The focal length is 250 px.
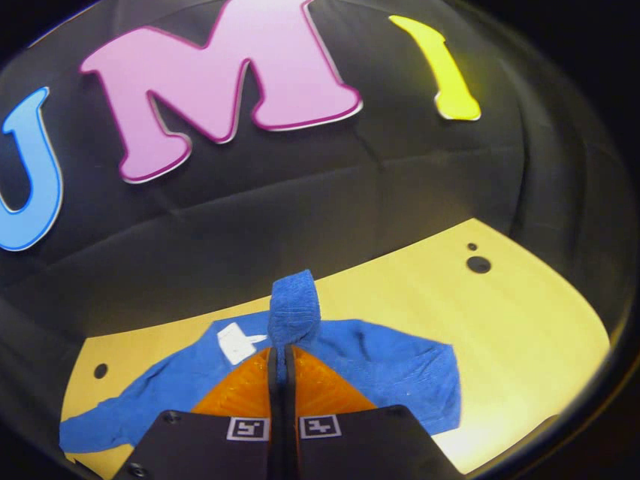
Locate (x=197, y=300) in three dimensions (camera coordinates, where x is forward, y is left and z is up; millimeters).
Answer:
(407, 233, -134)

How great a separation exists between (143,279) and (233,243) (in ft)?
0.628

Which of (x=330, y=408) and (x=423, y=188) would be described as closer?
(x=330, y=408)

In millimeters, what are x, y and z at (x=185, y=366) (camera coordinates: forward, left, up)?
(300, 216, -242)

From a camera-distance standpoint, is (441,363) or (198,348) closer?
(441,363)

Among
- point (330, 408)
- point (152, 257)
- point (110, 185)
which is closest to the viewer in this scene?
point (330, 408)

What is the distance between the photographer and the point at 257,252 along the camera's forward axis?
38.9 centimetres

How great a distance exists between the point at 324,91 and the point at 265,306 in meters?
0.424

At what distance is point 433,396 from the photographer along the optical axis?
20.3 centimetres

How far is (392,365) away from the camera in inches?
10.18

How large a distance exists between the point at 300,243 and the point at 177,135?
273mm

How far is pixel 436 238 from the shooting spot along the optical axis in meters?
0.516

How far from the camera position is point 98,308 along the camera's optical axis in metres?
0.330

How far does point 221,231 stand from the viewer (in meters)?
0.345

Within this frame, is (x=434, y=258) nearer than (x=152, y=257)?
No

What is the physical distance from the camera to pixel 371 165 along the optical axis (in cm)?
36.3

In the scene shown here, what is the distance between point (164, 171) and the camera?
0.262m

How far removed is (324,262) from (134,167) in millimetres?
369

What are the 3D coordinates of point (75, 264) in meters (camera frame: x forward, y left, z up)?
(0.263, 0.443, -0.045)

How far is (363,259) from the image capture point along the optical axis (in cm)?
48.4

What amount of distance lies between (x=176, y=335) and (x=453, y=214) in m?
0.680

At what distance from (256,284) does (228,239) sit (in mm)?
123

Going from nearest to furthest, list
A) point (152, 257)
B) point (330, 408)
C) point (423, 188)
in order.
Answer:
point (330, 408), point (152, 257), point (423, 188)
